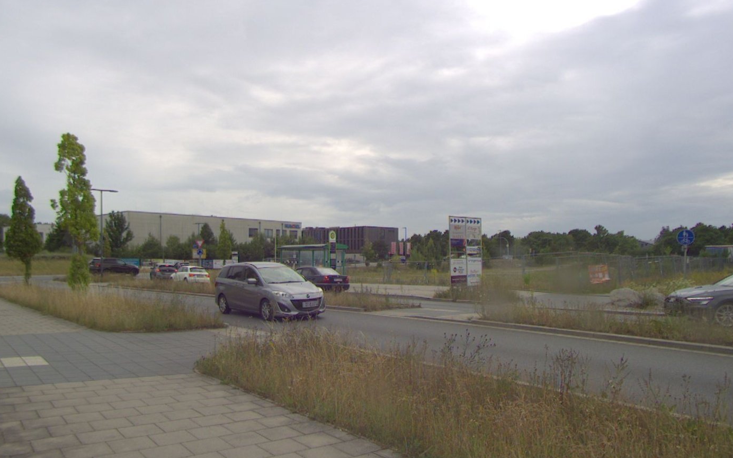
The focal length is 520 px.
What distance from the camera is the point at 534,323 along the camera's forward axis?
11822mm

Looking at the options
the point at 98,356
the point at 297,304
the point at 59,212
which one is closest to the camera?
the point at 98,356

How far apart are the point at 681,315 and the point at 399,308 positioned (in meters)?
6.97

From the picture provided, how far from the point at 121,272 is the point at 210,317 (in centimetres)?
3138

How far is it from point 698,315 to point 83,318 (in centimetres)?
1336

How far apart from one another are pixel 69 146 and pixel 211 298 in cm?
776

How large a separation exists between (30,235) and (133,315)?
59.4 ft

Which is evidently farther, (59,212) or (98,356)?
(59,212)

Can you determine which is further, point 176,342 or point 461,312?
point 461,312

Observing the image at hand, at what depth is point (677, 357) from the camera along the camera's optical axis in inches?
340

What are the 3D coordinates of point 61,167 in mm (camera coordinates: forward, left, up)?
(17792, 10844, 2117)

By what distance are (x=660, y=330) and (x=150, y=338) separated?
32.7ft

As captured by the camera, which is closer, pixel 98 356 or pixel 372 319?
pixel 98 356

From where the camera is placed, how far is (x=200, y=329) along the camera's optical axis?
1171 cm

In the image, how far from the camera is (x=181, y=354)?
859 centimetres

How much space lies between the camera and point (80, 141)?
18.4m

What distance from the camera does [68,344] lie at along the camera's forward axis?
8.93 m

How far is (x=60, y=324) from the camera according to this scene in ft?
38.7

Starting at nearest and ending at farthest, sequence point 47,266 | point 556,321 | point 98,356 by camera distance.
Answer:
point 98,356 → point 556,321 → point 47,266

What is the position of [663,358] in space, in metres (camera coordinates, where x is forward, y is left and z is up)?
(8.42, -4.58, -1.95)

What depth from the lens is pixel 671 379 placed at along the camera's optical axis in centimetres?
718

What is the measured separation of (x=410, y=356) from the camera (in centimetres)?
774

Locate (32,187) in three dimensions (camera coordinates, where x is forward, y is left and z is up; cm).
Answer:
(2628, 1767, 212)
